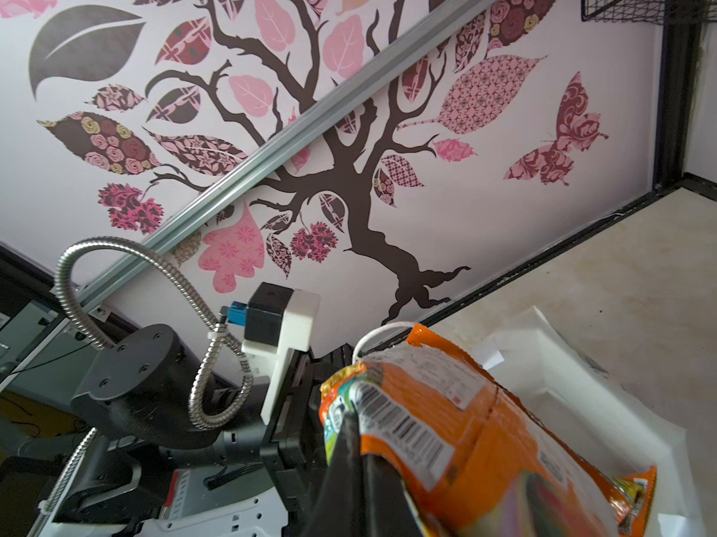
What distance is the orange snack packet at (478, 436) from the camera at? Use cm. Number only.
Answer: 9.0
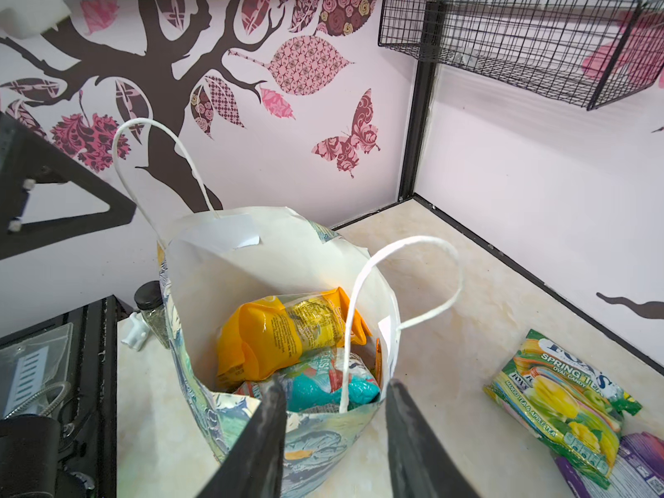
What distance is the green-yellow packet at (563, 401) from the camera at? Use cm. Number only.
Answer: 36.2
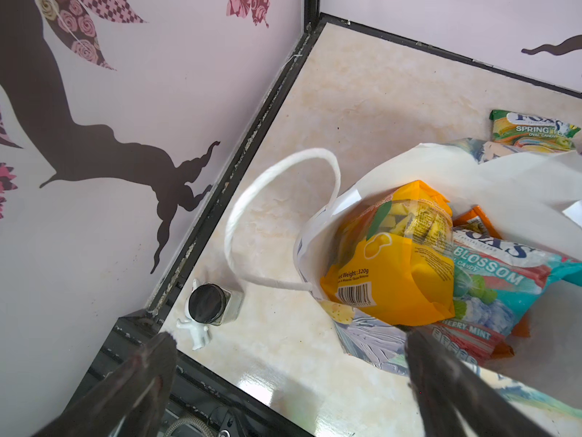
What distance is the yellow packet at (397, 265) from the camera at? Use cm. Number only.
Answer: 21.7
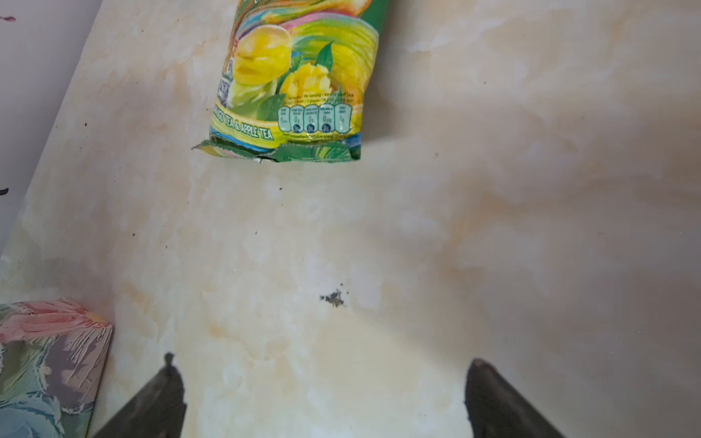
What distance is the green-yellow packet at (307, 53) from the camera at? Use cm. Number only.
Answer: 16.0
